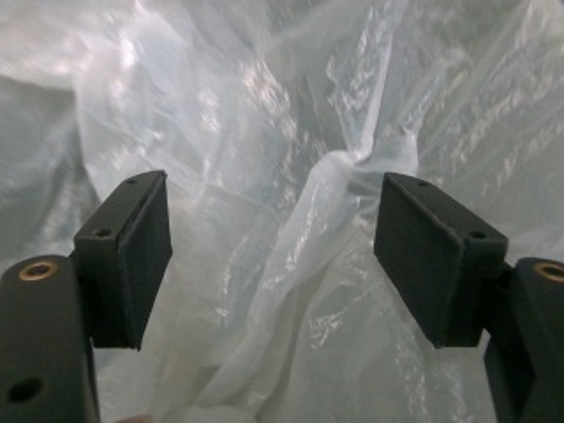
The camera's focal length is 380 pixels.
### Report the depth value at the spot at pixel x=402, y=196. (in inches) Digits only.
4.1

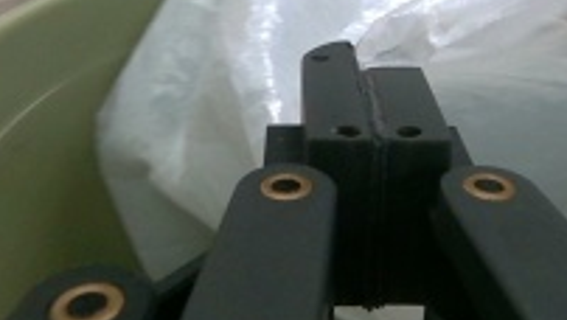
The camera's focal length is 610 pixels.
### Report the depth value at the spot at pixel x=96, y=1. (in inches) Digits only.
8.6

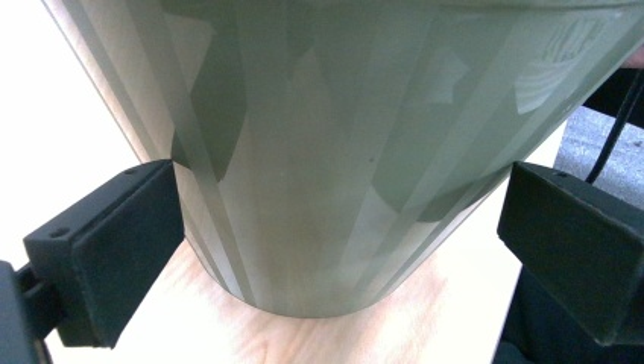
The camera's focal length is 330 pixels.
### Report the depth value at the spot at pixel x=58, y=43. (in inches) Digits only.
13.2

